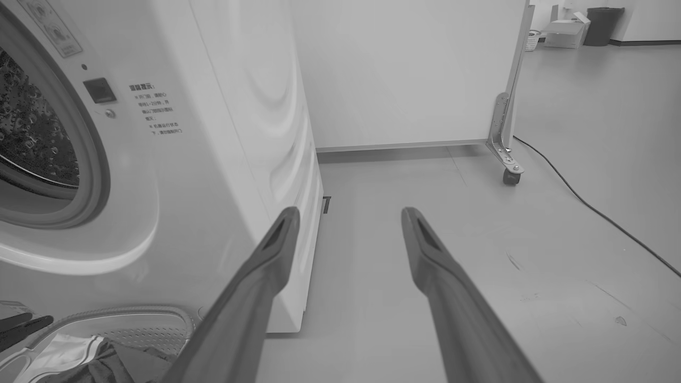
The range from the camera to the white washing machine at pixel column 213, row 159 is 22.5 centimeters.
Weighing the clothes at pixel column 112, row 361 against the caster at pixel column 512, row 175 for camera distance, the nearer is the clothes.
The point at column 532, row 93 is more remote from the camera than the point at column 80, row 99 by 104.4 centimeters.
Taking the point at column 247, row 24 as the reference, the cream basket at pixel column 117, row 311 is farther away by 7.6 centimeters.
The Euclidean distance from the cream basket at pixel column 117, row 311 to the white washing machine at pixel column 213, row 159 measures 32.9 centimeters.
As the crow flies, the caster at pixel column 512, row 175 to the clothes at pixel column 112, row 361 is 88.5 centimeters.
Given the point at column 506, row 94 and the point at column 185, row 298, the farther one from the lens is the point at column 506, row 94.
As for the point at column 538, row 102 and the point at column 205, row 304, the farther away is the point at column 538, row 102.
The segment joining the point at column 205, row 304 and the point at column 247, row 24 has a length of 37.0 centimeters.
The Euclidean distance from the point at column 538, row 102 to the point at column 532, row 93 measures 14.2 centimeters.
